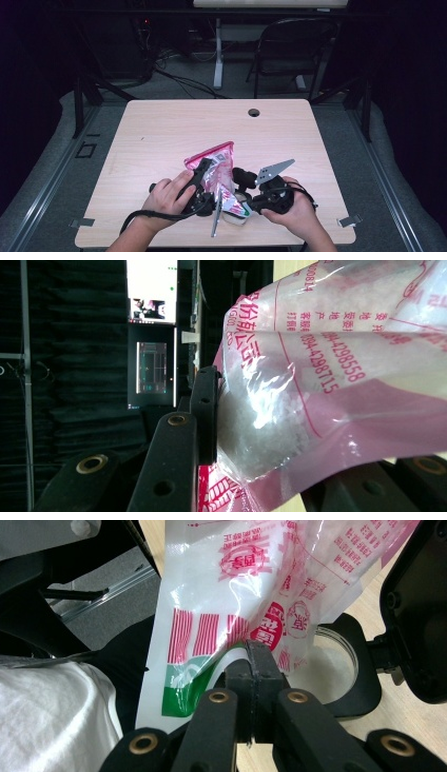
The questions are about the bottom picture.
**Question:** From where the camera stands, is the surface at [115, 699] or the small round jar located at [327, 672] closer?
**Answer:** The small round jar located at [327, 672].

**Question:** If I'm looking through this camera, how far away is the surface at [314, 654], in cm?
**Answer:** ~16.0 centimeters.

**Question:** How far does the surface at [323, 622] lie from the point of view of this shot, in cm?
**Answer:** ~15.3 centimeters.

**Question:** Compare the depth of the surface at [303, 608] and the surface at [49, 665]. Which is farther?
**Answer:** The surface at [49, 665].

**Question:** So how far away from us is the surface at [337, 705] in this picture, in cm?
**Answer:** ~14.0 centimeters.

